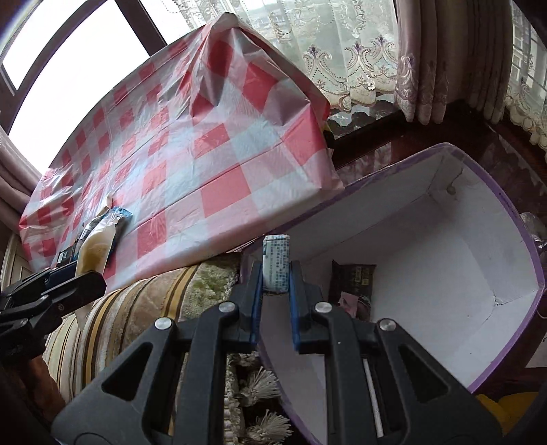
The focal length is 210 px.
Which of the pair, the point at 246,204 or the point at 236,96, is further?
the point at 236,96

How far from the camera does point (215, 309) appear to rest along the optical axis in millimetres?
77

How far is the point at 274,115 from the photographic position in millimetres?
243

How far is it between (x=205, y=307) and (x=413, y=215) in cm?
30.8

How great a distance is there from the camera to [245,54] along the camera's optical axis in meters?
0.228

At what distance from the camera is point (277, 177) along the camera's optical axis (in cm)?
21.0

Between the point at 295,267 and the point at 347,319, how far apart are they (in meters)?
0.046

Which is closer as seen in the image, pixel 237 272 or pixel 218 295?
pixel 218 295

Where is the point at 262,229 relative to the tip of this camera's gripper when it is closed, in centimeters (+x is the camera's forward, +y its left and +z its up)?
(6.7, 1.4, 2.1)

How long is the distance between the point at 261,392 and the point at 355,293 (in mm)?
171

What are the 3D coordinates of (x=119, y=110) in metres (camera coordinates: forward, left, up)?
(0.443, 0.468, 0.306)

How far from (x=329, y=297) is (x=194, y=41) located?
2.144 feet

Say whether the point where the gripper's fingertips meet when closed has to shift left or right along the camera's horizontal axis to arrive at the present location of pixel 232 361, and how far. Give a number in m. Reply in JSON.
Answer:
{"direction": "left", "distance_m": 0.034}

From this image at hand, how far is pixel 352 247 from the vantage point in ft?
0.940

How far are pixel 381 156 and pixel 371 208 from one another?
0.841 metres

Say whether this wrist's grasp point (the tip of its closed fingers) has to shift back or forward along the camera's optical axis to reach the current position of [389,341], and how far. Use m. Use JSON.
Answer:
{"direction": "back", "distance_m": 0.074}

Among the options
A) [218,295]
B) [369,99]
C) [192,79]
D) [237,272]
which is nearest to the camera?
[218,295]

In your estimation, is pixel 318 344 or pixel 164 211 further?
pixel 164 211

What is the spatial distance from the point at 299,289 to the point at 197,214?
16.4 cm

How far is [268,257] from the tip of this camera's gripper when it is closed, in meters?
0.022

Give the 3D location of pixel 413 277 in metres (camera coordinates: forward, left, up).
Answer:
(0.237, -0.188, -0.088)

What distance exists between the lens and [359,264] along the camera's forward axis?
0.862ft

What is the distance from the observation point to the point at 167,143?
33.9 cm

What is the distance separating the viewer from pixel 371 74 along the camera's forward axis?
0.768 m

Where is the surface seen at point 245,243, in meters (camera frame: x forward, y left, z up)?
(0.206, 0.031, -0.030)

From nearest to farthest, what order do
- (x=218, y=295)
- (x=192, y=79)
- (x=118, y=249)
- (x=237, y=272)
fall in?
(x=218, y=295) < (x=237, y=272) < (x=118, y=249) < (x=192, y=79)

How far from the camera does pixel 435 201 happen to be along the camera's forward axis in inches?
10.80
